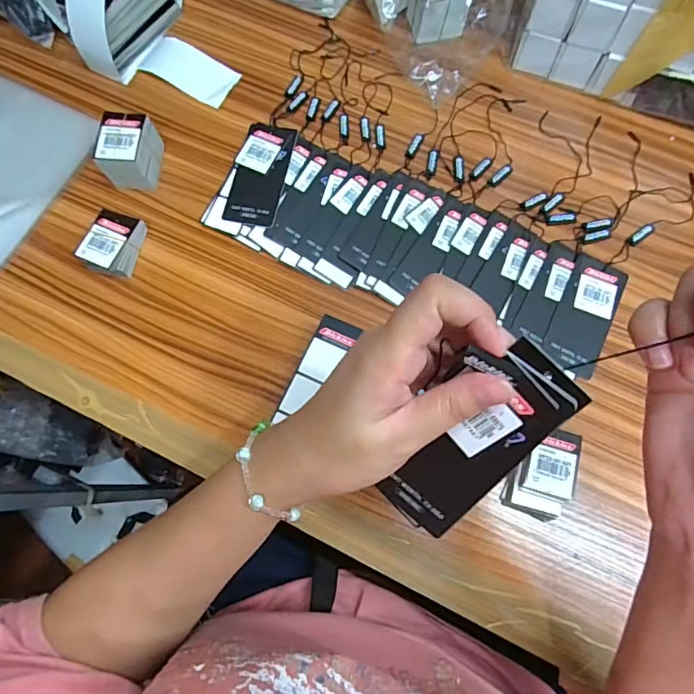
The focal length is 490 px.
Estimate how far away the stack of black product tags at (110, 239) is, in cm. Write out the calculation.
Edges: (121, 214), (100, 272)
Physical span ≈ 5.6 cm
Span in the image = √((121 - 100)² + (272 - 214)²) = 62 px
Depth = focal length × physical span / span in the image = 490 × 5.6 / 62 = 44.3 cm
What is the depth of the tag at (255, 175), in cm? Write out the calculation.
Edges: (270, 125), (244, 224)
Physical span ≈ 9.7 cm
Span in the image = √((270 - 244)² + (224 - 125)²) = 102 px
Depth = focal length × physical span / span in the image = 490 × 9.7 / 102 = 46.6 cm
